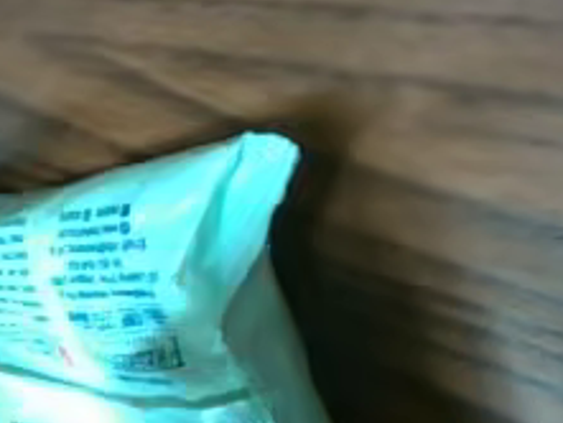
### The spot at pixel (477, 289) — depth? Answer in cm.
10.7 cm

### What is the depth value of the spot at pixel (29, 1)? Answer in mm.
134 mm

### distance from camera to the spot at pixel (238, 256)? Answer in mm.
109 mm

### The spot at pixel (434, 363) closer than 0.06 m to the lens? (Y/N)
N

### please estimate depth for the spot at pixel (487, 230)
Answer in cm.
10.3 cm

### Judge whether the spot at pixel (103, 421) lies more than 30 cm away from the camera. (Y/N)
N

